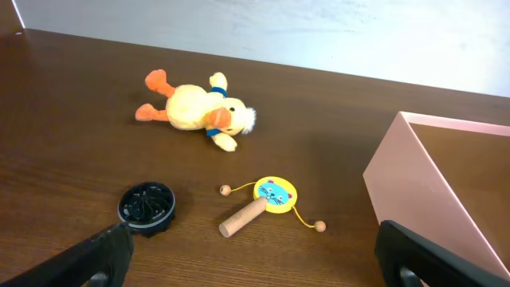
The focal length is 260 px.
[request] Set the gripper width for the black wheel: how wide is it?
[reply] Something like 0.051 metres.
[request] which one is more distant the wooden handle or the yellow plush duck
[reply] The yellow plush duck is the farther one.
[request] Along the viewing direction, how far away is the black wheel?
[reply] About 0.240 metres.
